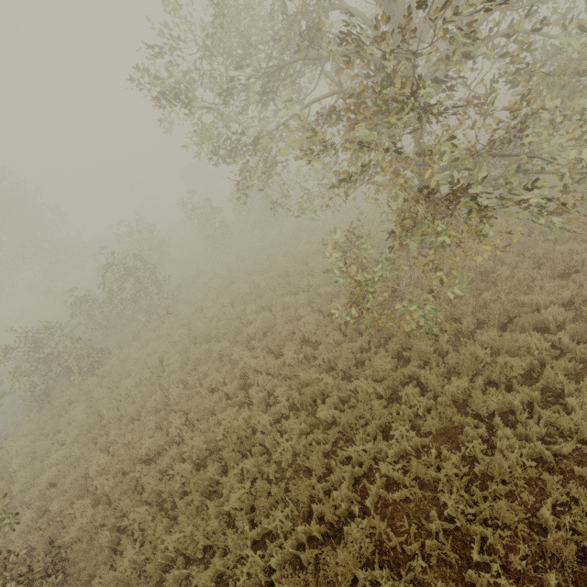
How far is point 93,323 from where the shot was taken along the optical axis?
571 inches

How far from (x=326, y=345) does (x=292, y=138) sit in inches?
229

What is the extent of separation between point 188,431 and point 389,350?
584 cm

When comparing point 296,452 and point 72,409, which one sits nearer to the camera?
point 296,452

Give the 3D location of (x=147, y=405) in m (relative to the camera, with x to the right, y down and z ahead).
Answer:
(-4.56, 3.51, 9.16)

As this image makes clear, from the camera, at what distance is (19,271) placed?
27.3 m

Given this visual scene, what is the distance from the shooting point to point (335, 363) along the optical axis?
8367mm

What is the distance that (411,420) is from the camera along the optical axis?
250 inches

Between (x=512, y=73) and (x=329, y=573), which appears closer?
(x=329, y=573)

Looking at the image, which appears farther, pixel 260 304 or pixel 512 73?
pixel 260 304

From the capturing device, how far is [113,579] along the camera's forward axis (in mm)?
5461

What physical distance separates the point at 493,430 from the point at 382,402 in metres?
2.13

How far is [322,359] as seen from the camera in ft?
29.0

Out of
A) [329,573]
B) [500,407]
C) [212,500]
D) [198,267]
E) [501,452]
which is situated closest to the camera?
[329,573]

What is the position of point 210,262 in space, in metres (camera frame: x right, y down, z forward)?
(-5.53, -2.05, 19.56)

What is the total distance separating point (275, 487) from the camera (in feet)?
19.3

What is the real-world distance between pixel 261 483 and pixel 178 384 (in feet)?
17.4

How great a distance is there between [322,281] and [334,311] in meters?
4.50

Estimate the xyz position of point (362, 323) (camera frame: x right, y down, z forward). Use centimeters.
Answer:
(218, 94, 922)

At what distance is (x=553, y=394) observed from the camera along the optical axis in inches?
226

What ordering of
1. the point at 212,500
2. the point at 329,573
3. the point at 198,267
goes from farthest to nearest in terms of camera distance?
the point at 198,267 > the point at 212,500 > the point at 329,573

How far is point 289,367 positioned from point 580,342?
22.4 feet

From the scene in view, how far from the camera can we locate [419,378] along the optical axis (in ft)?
23.3
